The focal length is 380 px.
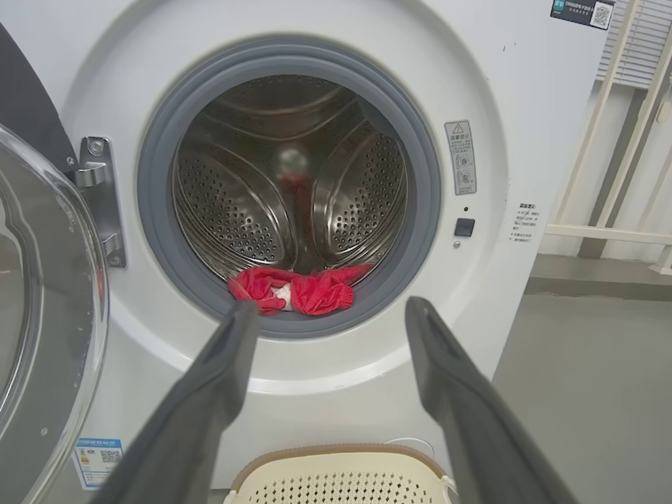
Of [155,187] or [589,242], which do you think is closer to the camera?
[155,187]

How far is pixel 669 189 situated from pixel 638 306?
490 millimetres

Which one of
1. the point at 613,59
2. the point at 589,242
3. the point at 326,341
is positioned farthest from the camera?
the point at 589,242

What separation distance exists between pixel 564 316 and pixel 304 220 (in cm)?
104.3

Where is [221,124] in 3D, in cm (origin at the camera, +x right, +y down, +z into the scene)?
(-22.0, -24.3, 73.1)

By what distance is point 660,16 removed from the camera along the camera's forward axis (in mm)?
1220

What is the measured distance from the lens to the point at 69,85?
0.341 metres

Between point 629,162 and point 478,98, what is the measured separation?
145.3cm

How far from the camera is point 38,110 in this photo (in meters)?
0.292

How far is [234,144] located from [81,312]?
540mm

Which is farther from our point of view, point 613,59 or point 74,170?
point 613,59

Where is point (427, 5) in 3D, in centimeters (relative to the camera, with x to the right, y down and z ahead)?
(8.4, -22.6, 35.2)

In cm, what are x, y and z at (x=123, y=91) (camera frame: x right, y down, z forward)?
(-20.6, -15.5, 36.4)

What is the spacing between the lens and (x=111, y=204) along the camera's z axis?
39.5 centimetres

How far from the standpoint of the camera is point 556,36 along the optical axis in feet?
1.220

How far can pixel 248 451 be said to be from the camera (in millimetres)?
531

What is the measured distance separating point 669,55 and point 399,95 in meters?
1.446

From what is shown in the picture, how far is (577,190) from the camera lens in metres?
1.538

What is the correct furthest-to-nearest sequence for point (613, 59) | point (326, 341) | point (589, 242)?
point (589, 242) → point (613, 59) → point (326, 341)

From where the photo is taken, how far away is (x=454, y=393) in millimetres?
69

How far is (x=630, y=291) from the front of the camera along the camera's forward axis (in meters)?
1.475

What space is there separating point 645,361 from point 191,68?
1.373 meters

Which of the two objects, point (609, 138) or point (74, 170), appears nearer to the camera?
point (74, 170)
